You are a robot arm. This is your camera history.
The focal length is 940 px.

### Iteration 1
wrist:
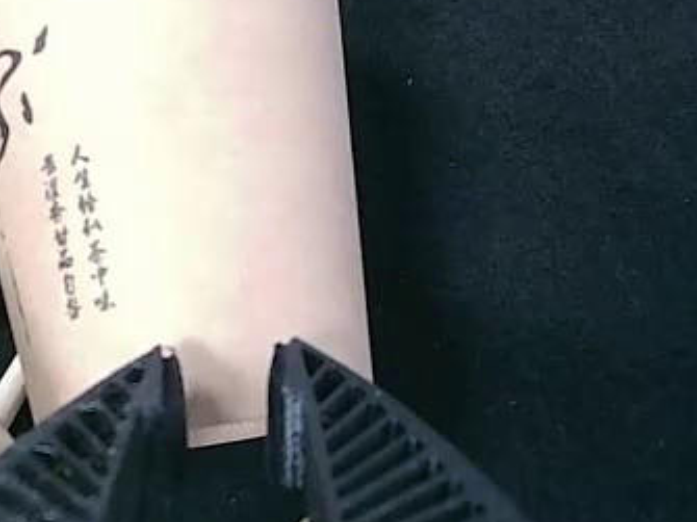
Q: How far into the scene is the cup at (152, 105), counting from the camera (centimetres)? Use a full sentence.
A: In this image, the depth of the cup at (152, 105) is roughly 12.3 centimetres.
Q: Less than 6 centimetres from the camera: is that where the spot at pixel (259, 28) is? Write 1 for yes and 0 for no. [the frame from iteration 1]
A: 0

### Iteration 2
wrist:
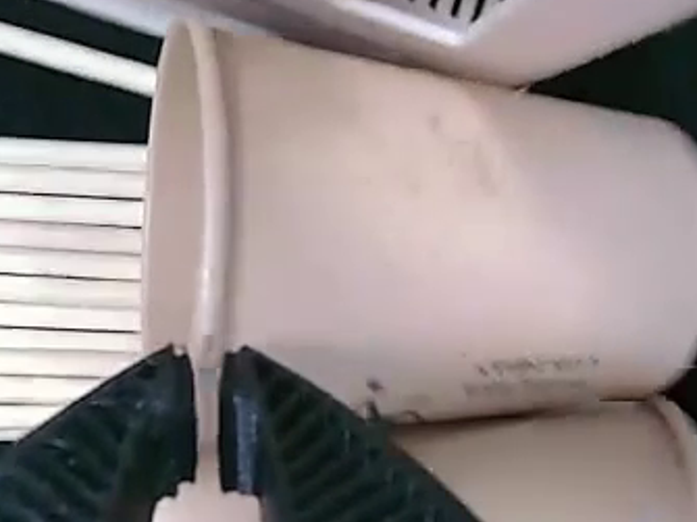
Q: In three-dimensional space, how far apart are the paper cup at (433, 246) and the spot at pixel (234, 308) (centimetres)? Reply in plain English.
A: Straight-line distance, the paper cup at (433, 246) to the spot at pixel (234, 308): 3.3 centimetres.

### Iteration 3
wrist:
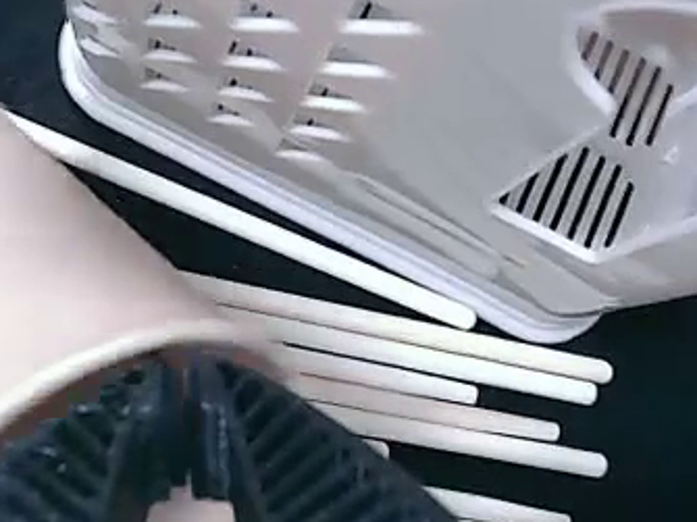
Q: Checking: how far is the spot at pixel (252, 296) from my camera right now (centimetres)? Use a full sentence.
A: The spot at pixel (252, 296) appears at a camera distance of 21.3 centimetres.
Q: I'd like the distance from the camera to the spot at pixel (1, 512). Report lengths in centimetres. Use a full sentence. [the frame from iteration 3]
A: The distance from the camera to the spot at pixel (1, 512) is 9.5 centimetres.
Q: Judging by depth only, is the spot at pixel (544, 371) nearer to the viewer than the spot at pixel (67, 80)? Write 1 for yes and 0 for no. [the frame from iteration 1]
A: 0
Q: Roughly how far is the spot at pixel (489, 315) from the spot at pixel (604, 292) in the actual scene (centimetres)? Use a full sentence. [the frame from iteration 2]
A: The segment joining the spot at pixel (489, 315) and the spot at pixel (604, 292) has a length of 1.9 centimetres.
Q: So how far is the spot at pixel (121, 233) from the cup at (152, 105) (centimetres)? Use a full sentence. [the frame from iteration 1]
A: The segment joining the spot at pixel (121, 233) and the cup at (152, 105) has a length of 1.8 centimetres.
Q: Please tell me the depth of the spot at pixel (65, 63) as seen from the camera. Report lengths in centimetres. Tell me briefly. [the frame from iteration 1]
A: The spot at pixel (65, 63) sits 12.3 centimetres from the camera.
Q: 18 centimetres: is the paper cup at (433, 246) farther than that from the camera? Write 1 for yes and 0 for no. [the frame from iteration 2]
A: 0
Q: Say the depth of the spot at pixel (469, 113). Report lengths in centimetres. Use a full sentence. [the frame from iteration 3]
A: From the lens, the spot at pixel (469, 113) is about 14.4 centimetres away.
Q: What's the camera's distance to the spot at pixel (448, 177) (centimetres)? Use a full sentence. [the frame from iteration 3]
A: Along the camera's viewing axis, the spot at pixel (448, 177) is 17.0 centimetres out.
